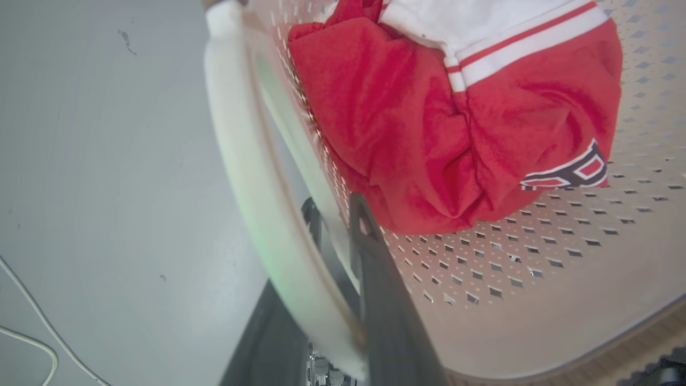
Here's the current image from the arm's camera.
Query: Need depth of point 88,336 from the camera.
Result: 35.8cm
